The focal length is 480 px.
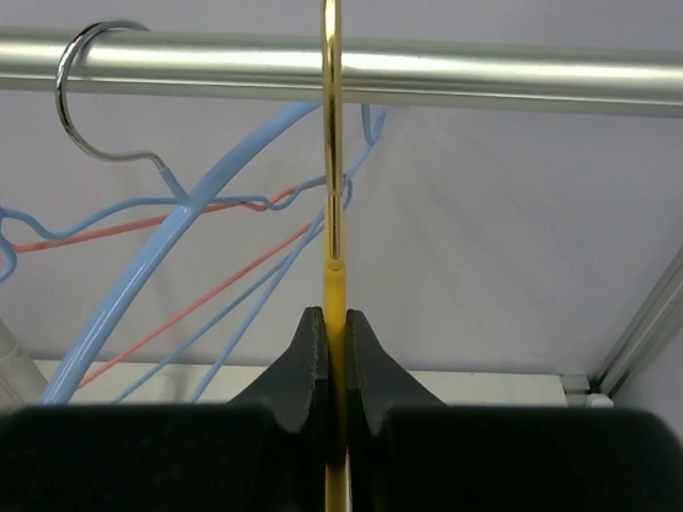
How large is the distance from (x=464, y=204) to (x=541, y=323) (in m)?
0.23

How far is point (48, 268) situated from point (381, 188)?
39.9cm

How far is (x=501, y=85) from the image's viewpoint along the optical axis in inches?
5.82

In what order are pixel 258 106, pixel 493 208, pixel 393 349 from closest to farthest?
pixel 258 106
pixel 493 208
pixel 393 349

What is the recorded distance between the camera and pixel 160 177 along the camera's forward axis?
0.45 m

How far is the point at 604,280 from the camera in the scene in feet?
1.74

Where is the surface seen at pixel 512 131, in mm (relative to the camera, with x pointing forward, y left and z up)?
(401, -144, 104)

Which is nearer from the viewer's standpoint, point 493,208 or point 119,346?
point 493,208

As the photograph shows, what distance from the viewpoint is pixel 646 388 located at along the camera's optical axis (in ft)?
1.93

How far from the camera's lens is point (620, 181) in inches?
17.00

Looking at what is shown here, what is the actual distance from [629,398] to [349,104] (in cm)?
53.8

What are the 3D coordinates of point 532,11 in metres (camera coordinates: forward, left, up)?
(0.335, -0.134, 0.172)

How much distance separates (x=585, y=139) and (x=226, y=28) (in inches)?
11.90

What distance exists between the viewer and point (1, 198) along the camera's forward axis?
1.572 ft

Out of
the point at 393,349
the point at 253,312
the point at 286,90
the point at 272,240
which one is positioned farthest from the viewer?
the point at 393,349

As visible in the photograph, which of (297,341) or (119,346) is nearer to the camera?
(297,341)

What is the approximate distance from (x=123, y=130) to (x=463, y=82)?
355mm

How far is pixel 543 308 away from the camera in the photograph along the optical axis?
0.57m

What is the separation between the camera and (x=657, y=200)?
0.45 m

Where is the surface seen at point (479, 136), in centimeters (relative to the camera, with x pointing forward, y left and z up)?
(40.7, -11.7, 10.1)

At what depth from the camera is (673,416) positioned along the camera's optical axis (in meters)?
0.54

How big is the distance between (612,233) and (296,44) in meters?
0.44

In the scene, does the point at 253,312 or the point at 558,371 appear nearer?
the point at 253,312
